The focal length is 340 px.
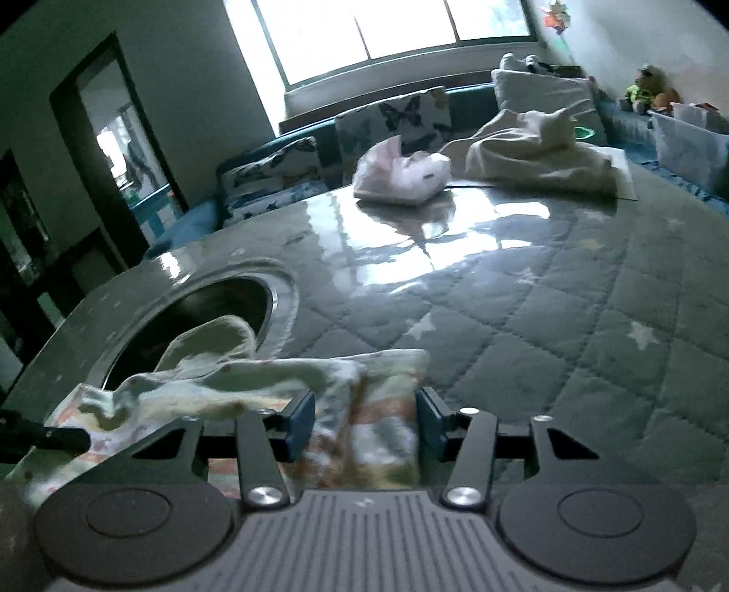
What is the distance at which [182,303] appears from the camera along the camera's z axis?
38.4 cm

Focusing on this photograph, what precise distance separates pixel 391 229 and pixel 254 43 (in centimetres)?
229.4

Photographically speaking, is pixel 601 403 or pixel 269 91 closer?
pixel 601 403

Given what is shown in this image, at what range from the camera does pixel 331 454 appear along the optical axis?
144 millimetres

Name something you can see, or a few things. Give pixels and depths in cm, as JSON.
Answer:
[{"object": "quilted green star-pattern cover", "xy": [570, 328], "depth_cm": 17.4}, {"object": "butterfly-print sofa", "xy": [392, 119], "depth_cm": 150.1}]

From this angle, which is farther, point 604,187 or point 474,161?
point 474,161

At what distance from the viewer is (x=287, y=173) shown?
165.8cm

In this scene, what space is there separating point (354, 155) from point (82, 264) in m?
2.526

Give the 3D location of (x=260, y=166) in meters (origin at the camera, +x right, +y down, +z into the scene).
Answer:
(-0.561, -0.803, 1.649)

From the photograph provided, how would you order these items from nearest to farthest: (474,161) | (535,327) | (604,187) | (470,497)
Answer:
(470,497) → (535,327) → (604,187) → (474,161)

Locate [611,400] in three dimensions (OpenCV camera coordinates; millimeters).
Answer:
(121, 42, 130)

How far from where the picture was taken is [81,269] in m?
2.223

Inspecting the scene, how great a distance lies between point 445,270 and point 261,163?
67.58 inches

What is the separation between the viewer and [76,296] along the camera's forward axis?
2323mm

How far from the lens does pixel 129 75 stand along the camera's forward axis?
1394 mm

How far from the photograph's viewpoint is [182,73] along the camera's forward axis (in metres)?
1.454

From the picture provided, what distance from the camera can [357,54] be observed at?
2.001m

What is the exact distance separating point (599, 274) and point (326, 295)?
0.217m
